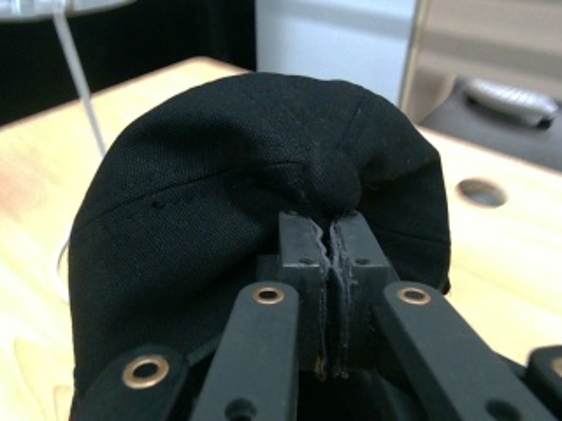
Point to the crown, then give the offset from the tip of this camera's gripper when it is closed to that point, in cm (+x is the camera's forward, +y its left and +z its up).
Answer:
(325, 190), offset (-1.2, -0.2, 1.2)

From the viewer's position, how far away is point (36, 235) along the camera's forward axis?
35.9 centimetres

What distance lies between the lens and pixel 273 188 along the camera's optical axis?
0.104 meters

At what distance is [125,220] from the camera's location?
96 millimetres

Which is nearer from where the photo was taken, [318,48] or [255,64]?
[318,48]

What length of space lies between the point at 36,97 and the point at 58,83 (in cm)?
8.1

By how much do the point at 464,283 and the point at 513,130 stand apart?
63.98 inches

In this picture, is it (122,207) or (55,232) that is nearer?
(122,207)

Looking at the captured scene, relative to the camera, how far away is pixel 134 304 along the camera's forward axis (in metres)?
0.094

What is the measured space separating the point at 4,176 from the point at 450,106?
1.850 metres

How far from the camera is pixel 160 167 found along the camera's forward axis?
10.0 centimetres

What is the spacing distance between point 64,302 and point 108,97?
15.77 inches

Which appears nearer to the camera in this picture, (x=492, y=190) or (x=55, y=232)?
(x=55, y=232)

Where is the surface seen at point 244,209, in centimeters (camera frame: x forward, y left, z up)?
(10.5, 1.0, 0.0)

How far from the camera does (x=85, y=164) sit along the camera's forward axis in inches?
17.79

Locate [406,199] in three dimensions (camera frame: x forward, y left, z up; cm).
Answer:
(15.0, -5.0, 0.5)

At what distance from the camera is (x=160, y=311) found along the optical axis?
0.096 metres

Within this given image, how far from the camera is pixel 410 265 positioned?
0.155 metres
